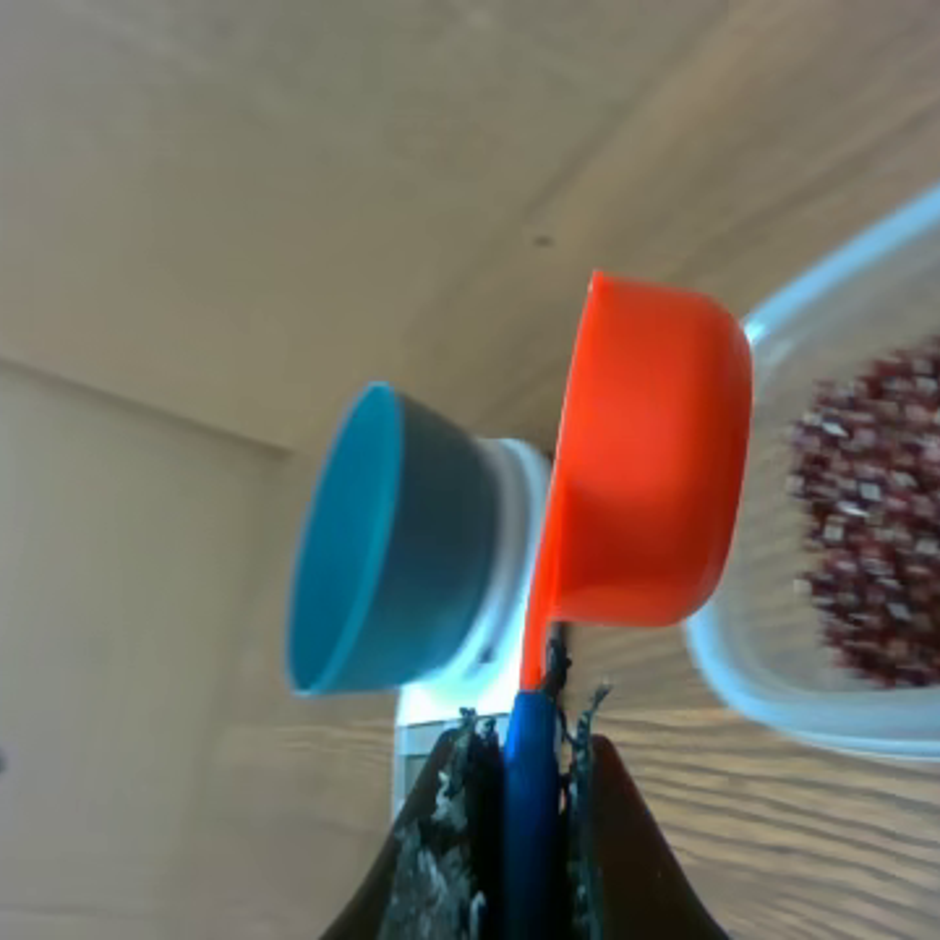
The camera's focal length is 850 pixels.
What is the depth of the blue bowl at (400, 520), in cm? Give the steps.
Physical size ≈ 13.8 cm
Edges: (358, 690), (435, 413)
Size in the image = √((435 − 358)² + (690 − 413)²) = 288 px
Distance = focal length × physical size / size in the image = 850 × 13.8 / 288 = 40.7 cm
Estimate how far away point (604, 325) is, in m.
0.133
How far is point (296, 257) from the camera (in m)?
0.748
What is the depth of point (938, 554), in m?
0.211
